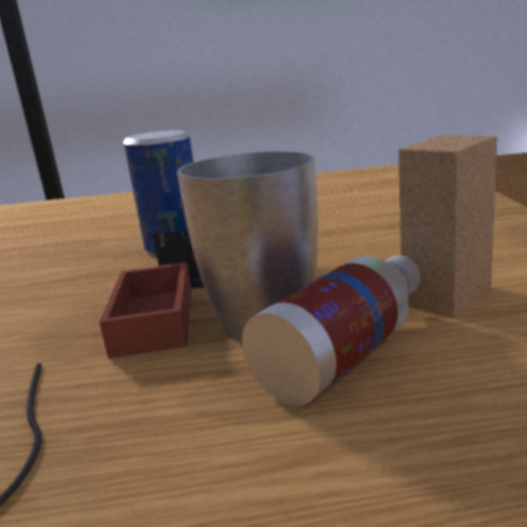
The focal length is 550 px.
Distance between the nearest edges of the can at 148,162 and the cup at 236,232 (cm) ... 15
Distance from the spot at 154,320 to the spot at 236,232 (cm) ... 9
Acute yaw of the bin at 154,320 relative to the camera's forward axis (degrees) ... 3
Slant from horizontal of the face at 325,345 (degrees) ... 66
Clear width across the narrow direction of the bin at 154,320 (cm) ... 4
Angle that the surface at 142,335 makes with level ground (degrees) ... 90
